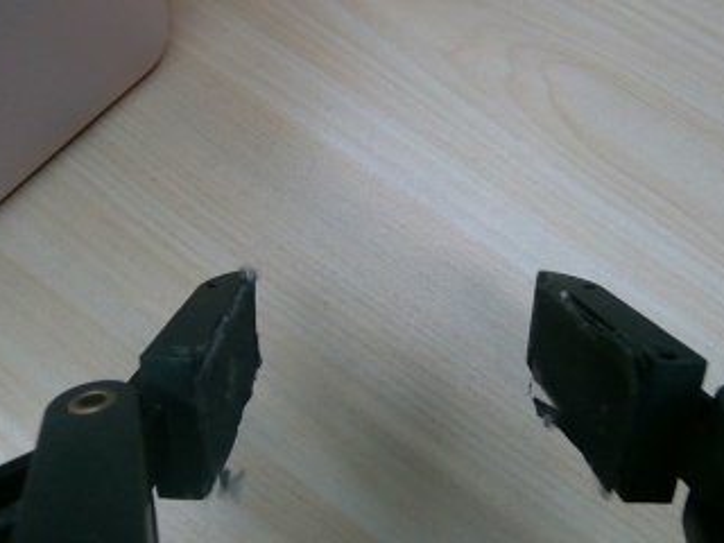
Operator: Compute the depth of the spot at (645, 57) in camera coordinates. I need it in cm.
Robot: Somewhere near 17.1cm.
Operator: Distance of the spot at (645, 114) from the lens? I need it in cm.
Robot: The camera is 16.4cm from the spot at (645, 114).
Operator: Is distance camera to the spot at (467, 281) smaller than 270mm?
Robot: yes
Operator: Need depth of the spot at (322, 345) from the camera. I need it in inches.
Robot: About 5.2in.
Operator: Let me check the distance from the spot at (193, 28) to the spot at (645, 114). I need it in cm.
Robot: Roughly 15.1cm.
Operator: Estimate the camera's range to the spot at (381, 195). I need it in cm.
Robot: The depth is 14.6cm.
